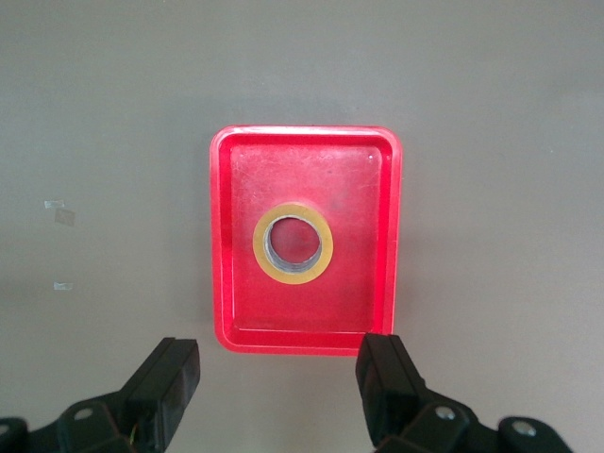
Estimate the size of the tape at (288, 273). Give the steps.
Real span ≈ 11.1 cm
Edge pixels: (293, 203), (293, 283)
Apparent span = 283 - 203 = 80 px
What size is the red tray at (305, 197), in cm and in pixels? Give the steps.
Real span ≈ 33.1 cm
Edge pixels: (304, 353), (306, 126)
Apparent span = √((306 - 304)² + (353 - 126)²) = 227 px
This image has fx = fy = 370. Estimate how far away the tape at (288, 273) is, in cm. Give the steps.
Depth = focal length · real span / apparent span = 370 · 11.1 / 80 = 51.3 cm
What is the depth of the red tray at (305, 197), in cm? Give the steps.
Depth = focal length · real span / apparent span = 370 · 33.1 / 227 = 54.0 cm
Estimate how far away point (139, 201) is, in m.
0.553
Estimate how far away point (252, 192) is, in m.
0.541
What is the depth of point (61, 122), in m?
0.539
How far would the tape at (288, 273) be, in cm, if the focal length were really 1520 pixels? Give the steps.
Depth = focal length · real span / apparent span = 1520 · 11.1 / 80 = 210.9 cm
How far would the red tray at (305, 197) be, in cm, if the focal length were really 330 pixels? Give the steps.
Depth = focal length · real span / apparent span = 330 · 33.1 / 227 = 48.1 cm
